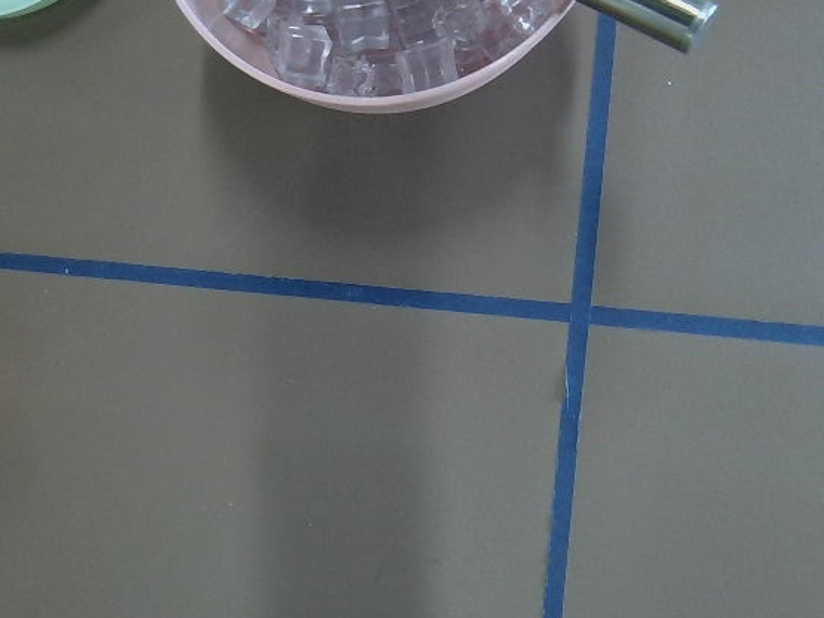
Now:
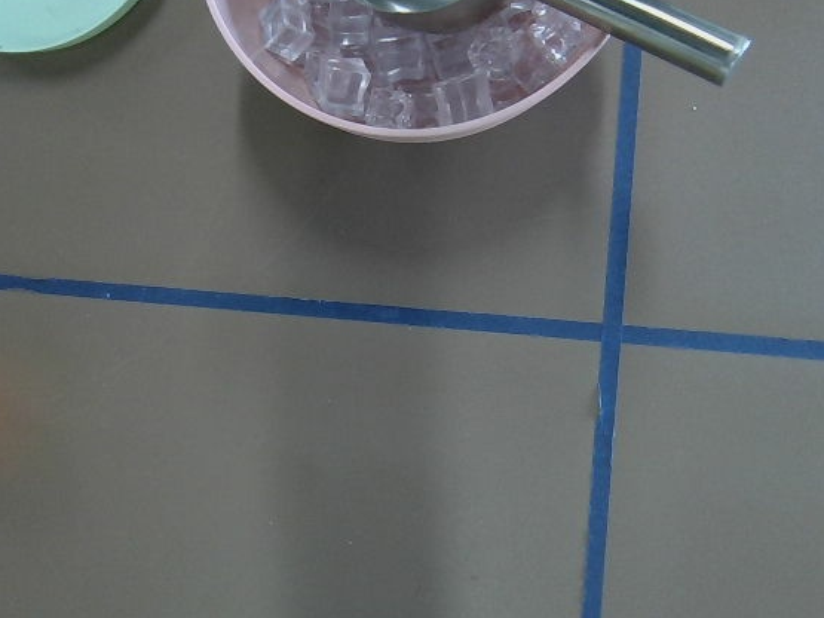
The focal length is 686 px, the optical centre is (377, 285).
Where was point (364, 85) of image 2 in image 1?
[326, 53]
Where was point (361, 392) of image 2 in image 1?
[324, 372]
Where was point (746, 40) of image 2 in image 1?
[712, 5]
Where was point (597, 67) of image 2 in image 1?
[569, 39]
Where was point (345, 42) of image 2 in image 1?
[308, 10]
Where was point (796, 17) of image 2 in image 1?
out of view
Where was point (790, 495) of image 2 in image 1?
[758, 480]
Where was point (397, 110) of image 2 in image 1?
[359, 80]
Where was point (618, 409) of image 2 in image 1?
[585, 391]
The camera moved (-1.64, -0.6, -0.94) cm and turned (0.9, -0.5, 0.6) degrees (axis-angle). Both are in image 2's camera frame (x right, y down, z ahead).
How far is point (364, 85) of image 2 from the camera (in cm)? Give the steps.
Same point in image 1: (326, 53)
Lens distortion: small
Corrected for the turn = (326, 53) rotated by (-0.9, 0.5, -0.6) degrees = (330, 66)
Disparity in x = 330 - 364 = -34 px
Pixels from centre = 330 - 377 = -47 px
Depth = (focal length * move right - pixels from centre * move ahead) / disparity = (686 * (-1.64) - (-47) * (-0.94)) / (-34) = (-1125.04 - 44.18) / (-34) = -1169.22 / (-34) = 34.4 cm
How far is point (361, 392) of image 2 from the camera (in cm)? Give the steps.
Same point in image 1: (324, 372)
Lens distortion: small
Corrected for the turn = (324, 372) rotated by (-0.9, 0.5, -0.6) degrees = (331, 383)
Disparity in x = 331 - 361 = -30 px
Pixels from centre = 331 - 377 = -46 px
Depth = (focal length * move right - pixels from centre * move ahead) / disparity = (686 * (-1.64) - (-46) * (-0.94)) / (-30) = (-1125.04 - 43.24) / (-30) = -1168.28 / (-30) = 38.9 cm
